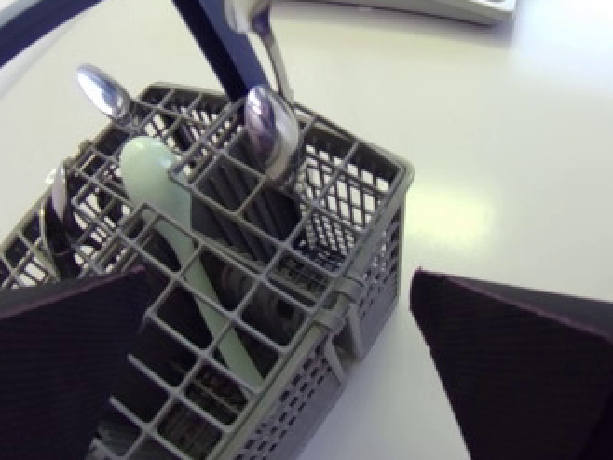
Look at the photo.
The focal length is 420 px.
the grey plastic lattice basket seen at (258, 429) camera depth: 12cm
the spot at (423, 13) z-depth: 39cm
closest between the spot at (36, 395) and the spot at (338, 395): The spot at (36, 395)
